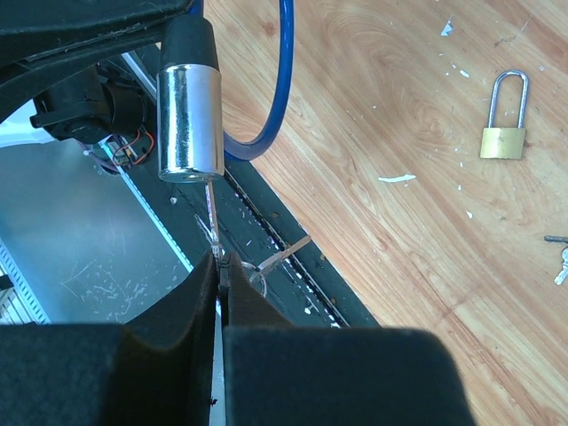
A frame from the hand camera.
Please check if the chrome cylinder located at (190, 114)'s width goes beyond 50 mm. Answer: no
